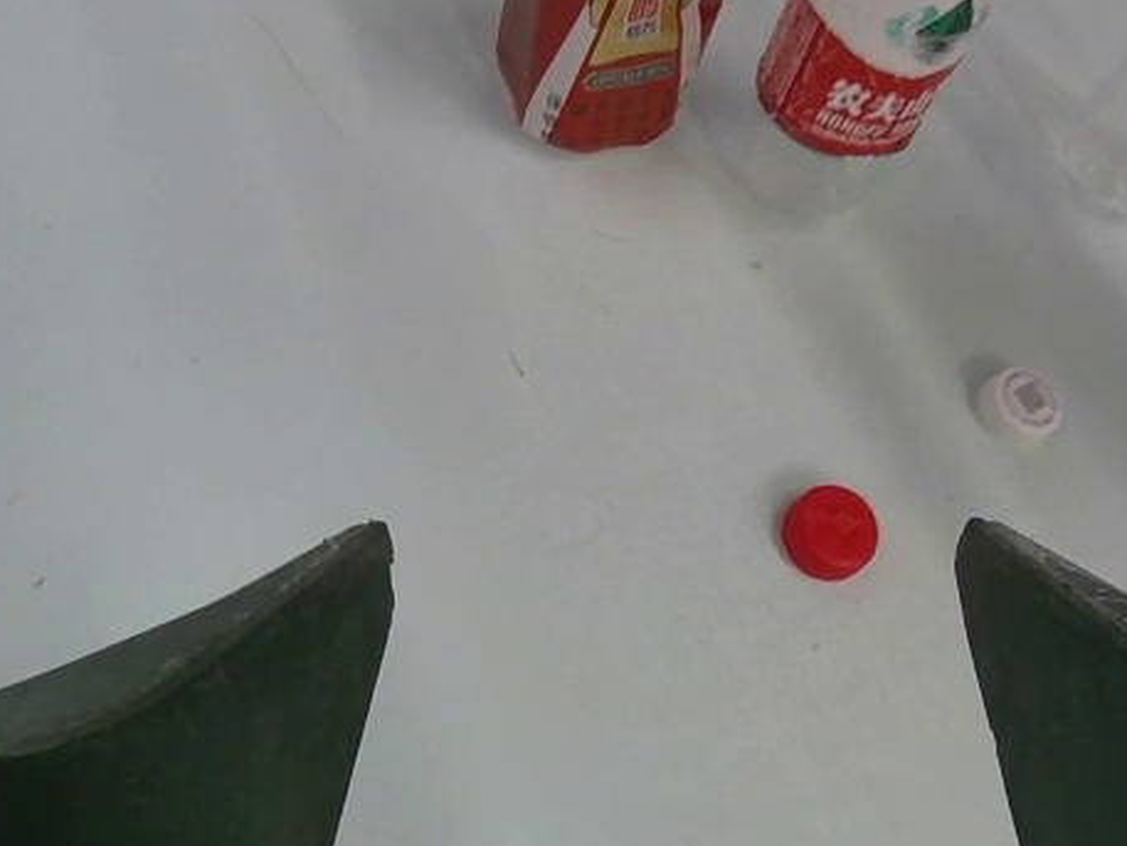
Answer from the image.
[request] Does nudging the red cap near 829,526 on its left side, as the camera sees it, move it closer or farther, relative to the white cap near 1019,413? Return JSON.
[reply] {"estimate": "closer"}
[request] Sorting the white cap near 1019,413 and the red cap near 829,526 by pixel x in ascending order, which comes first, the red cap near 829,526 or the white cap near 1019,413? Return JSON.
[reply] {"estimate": "the red cap"}
